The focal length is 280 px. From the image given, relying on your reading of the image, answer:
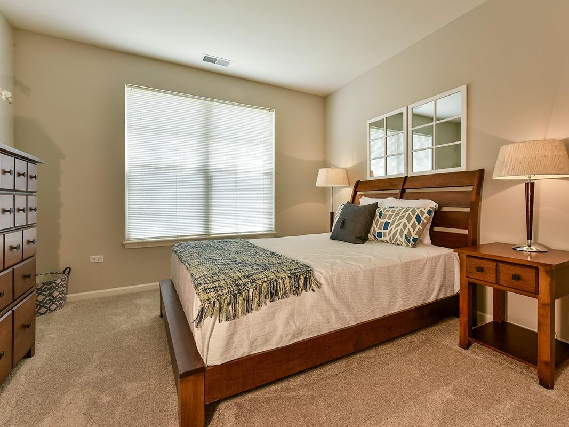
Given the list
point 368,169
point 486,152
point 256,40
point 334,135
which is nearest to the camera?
point 486,152

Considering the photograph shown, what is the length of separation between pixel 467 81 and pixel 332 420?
290 centimetres

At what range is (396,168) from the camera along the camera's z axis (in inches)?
132

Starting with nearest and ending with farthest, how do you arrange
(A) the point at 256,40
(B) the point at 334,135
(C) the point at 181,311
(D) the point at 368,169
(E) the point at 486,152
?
(C) the point at 181,311
(E) the point at 486,152
(A) the point at 256,40
(D) the point at 368,169
(B) the point at 334,135

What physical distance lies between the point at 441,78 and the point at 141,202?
3548mm

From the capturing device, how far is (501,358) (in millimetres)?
1894

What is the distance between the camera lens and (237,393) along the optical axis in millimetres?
1494

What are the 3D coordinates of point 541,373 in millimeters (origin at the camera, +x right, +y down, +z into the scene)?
(1481, 925, 1604)

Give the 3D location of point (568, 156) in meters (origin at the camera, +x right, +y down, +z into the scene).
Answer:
(1.93, -0.39, 1.89)

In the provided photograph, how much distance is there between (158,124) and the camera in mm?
3490

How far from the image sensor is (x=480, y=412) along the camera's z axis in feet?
4.62

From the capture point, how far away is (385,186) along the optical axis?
11.1 ft

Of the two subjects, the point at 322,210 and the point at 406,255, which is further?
the point at 322,210

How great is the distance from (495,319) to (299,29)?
3212 mm

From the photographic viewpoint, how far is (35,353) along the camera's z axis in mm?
2045

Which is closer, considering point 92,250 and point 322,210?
point 92,250

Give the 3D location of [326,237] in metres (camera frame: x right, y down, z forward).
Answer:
(0.46, 0.27, 3.13)

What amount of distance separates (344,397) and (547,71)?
2.66 m

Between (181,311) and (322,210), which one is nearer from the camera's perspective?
(181,311)

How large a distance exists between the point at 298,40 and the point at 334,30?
0.39m

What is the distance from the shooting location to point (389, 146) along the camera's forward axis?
343 cm

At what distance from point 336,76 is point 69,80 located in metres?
3.15

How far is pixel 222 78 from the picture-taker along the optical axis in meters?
3.83
